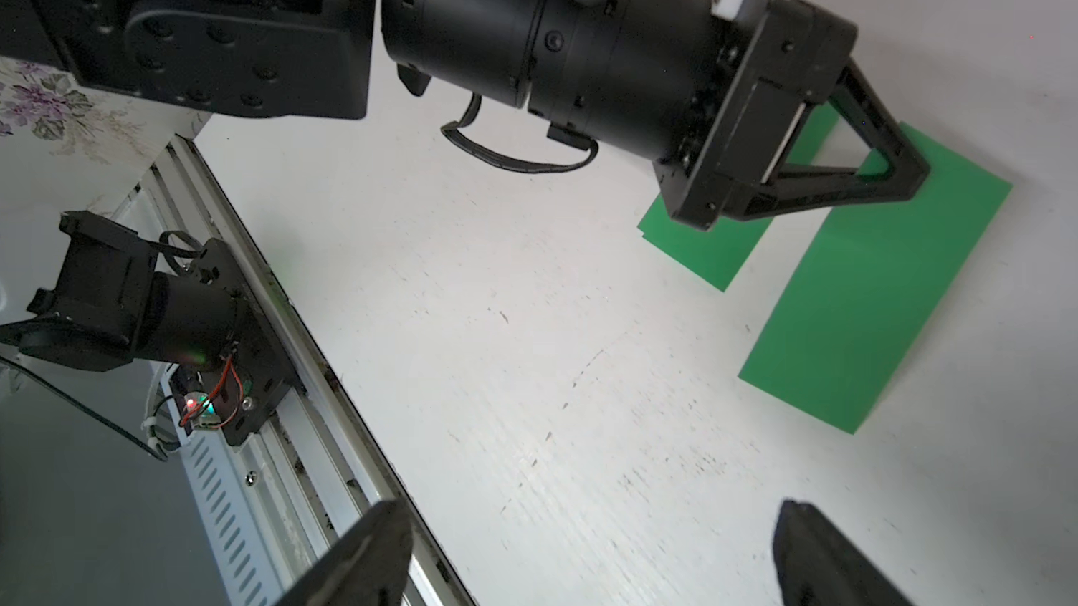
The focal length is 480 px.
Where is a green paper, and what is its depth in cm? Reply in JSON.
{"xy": [874, 287], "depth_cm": 21.3}
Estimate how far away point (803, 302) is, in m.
0.218
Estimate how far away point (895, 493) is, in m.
0.210
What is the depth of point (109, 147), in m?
0.558
